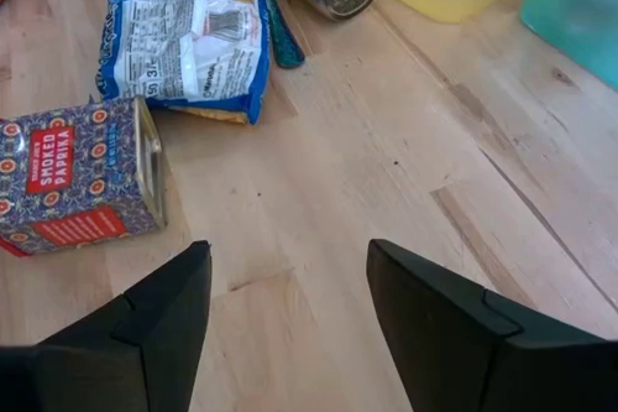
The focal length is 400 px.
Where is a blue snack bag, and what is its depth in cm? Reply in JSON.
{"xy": [183, 47], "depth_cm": 24.1}
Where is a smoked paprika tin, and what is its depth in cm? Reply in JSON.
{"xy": [68, 184], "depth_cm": 18.7}
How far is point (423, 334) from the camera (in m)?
0.083
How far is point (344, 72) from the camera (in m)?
0.275
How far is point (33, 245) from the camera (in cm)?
19.9
